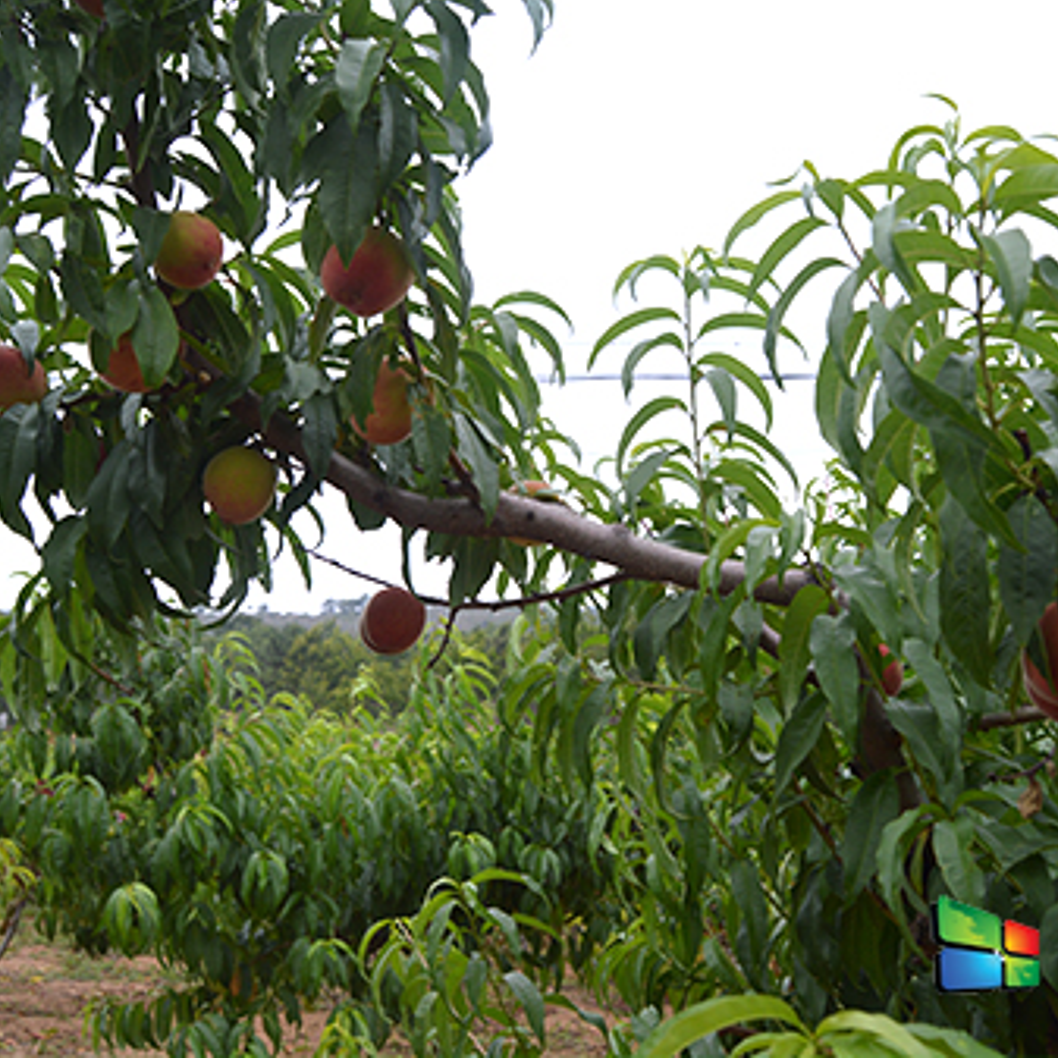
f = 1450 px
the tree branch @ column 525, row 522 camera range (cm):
126.5
